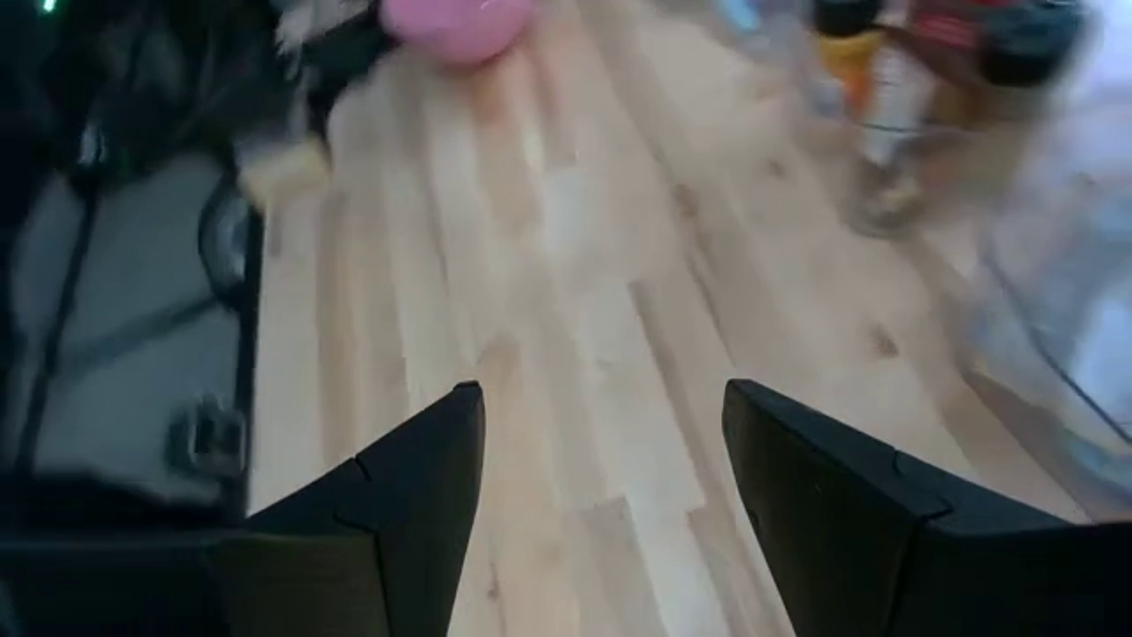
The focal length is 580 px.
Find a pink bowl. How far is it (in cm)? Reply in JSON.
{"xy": [462, 29], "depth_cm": 50.7}
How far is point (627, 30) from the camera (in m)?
0.525
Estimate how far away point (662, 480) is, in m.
0.335
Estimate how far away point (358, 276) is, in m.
0.495
